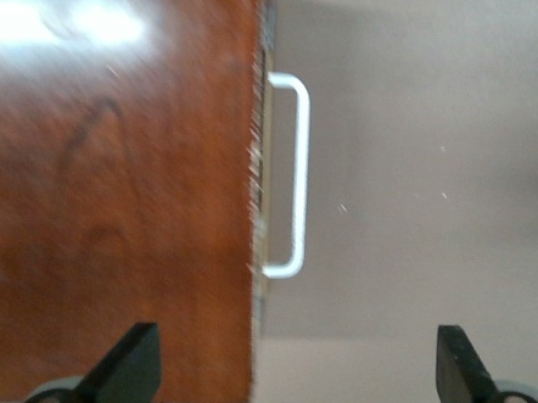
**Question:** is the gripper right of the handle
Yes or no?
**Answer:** Yes.

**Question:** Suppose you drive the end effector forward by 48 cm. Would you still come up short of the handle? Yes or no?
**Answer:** No.

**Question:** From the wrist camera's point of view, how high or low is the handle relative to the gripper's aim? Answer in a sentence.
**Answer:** Seen from the wrist camera, the handle sits off the gripper axis vertically, at 11.5 cm up.

